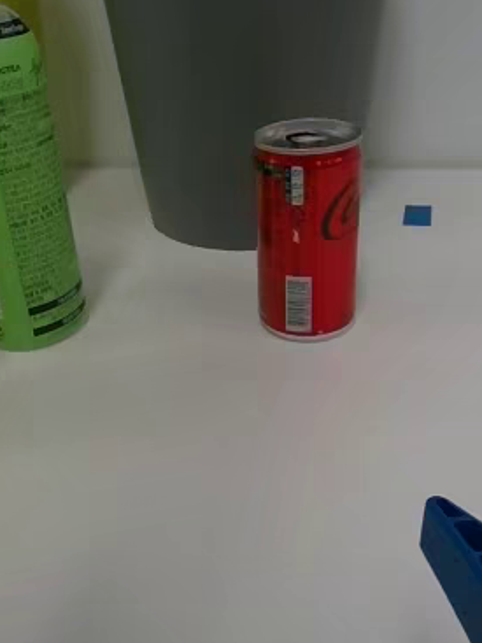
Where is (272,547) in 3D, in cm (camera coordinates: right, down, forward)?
(1.1, 8.3, 25.4)

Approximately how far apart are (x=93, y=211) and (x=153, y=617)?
15.32 inches

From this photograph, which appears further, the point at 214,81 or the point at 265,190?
the point at 214,81

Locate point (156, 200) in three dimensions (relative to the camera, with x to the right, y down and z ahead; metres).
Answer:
(-0.061, -0.087, 0.493)

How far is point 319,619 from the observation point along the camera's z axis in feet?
0.75

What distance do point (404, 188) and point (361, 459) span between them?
1.074ft

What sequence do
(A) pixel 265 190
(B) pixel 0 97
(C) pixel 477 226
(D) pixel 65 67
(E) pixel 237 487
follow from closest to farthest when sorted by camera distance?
(E) pixel 237 487 → (B) pixel 0 97 → (A) pixel 265 190 → (C) pixel 477 226 → (D) pixel 65 67

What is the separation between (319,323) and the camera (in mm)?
365

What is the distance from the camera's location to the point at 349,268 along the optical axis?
357mm

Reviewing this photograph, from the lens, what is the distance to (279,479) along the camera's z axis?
285 millimetres

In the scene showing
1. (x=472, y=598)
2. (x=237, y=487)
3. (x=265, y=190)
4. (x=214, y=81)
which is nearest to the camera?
(x=472, y=598)

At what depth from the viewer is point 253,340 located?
0.38 m

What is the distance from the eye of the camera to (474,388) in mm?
335

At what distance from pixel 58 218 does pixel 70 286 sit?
0.04m

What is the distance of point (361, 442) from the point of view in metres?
0.30

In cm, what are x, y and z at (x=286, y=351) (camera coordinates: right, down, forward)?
(2.3, 1.6, 36.7)

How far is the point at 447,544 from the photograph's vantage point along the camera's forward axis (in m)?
0.14

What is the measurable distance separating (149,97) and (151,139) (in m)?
0.03

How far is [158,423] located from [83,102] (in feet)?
1.34

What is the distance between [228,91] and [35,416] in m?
0.23

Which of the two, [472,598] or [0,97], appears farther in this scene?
[0,97]

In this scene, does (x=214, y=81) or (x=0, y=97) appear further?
(x=214, y=81)

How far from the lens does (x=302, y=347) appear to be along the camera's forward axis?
0.37 m
